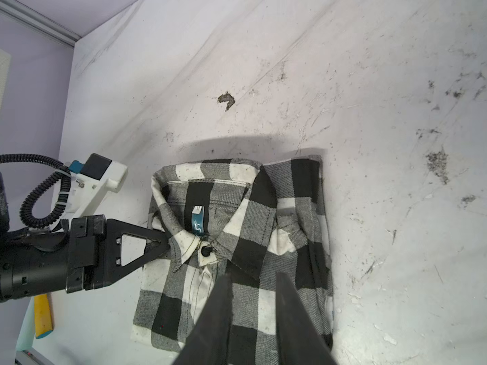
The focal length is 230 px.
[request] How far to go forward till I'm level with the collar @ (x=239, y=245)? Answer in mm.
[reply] 114 mm
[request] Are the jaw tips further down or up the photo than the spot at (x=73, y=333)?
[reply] up
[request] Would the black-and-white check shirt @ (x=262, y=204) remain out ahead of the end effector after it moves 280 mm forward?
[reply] no
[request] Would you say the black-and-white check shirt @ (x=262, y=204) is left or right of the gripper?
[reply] right
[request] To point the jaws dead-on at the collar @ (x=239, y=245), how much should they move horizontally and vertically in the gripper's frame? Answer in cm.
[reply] 1.0 cm left, 10.0 cm down
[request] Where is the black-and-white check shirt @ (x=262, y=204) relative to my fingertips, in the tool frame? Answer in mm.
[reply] 14 mm right, 65 mm down, 134 mm forward
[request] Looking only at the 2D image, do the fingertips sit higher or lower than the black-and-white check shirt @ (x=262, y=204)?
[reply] lower
